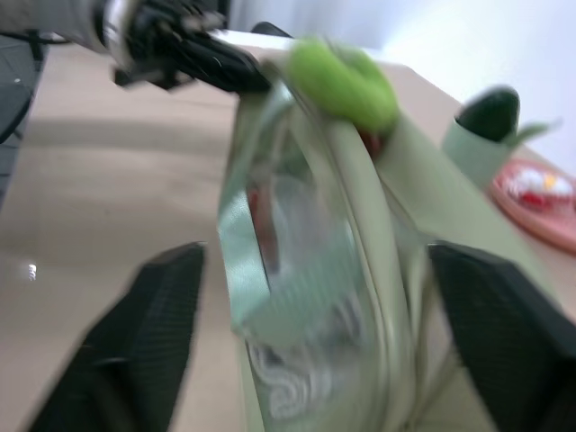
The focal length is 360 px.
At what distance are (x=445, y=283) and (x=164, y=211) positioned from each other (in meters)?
0.261

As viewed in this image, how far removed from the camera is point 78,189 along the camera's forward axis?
1.007 ft

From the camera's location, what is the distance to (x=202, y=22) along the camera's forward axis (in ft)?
0.816

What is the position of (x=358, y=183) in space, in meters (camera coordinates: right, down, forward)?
(0.029, -0.013, 0.136)

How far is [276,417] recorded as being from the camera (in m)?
0.189

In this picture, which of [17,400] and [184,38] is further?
[184,38]

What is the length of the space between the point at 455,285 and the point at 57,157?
0.364 metres

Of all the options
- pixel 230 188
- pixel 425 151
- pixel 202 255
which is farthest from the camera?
pixel 230 188

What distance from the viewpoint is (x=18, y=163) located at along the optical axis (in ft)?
1.043

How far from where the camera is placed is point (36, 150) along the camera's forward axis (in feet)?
1.103

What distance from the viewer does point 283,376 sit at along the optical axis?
0.189 m

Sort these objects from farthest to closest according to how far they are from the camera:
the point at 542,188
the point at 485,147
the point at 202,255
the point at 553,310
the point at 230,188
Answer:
1. the point at 542,188
2. the point at 485,147
3. the point at 230,188
4. the point at 202,255
5. the point at 553,310

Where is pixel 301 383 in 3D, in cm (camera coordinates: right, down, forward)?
(0.9, 8.1, 17.2)

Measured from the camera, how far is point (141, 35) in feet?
0.744

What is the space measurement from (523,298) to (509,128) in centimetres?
34.2

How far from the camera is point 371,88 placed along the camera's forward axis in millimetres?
156

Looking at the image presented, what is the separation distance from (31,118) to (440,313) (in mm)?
438

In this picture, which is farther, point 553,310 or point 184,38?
point 184,38

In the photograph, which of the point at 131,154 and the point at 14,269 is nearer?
the point at 14,269

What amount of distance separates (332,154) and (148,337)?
10.9 centimetres

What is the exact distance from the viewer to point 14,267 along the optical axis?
239 mm

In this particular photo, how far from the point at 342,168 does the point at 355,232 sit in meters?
0.031

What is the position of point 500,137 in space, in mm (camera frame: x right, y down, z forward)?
(214, -79, 348)
